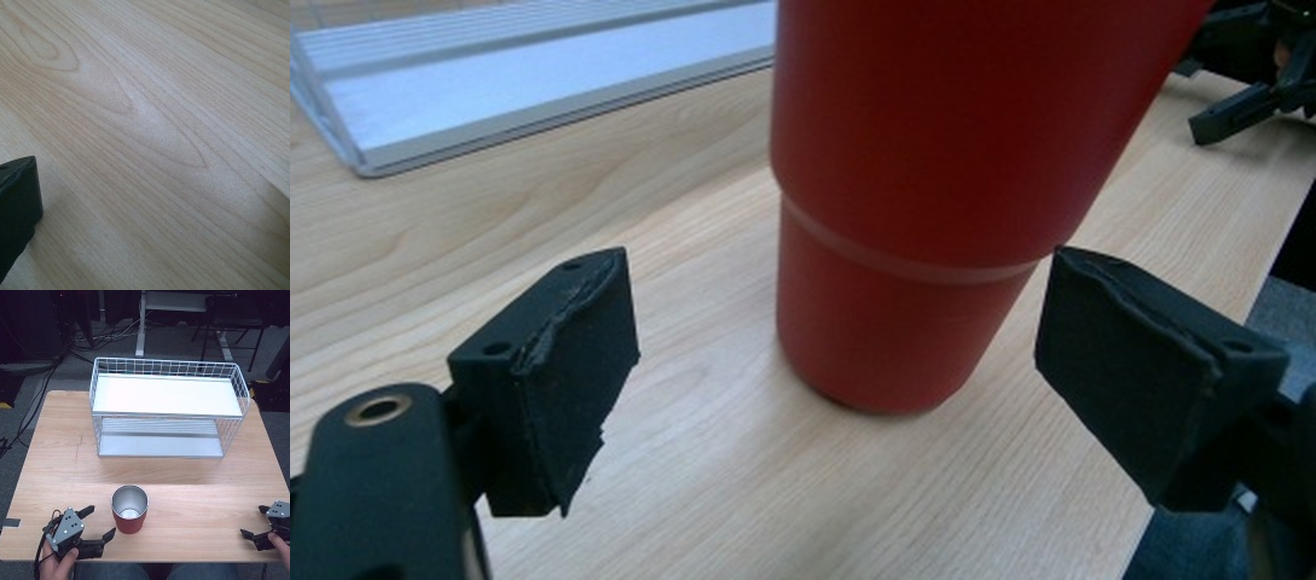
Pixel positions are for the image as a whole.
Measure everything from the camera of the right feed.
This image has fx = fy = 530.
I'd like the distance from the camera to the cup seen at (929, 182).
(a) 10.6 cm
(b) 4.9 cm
a
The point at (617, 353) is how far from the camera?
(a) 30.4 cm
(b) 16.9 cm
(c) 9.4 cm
c
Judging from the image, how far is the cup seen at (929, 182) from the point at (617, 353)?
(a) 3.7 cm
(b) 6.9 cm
b
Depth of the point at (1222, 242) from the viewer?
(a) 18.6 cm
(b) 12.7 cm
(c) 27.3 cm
c
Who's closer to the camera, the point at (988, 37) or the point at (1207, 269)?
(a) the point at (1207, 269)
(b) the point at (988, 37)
b
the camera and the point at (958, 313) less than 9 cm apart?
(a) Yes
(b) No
b
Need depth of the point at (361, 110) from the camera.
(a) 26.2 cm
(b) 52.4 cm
a
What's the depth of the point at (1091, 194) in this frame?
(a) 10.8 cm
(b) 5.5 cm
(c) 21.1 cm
a
